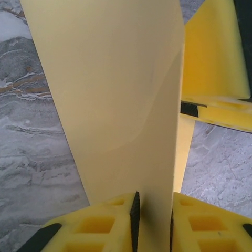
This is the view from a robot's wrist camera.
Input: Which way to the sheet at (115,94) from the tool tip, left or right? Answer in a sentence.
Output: With the gripper as reference, the sheet at (115,94) sits to the left.
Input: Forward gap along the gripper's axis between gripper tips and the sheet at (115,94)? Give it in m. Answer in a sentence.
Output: The forward offset of the sheet at (115,94) from the gripper's fingertips along the approach axis is 0.043 m.
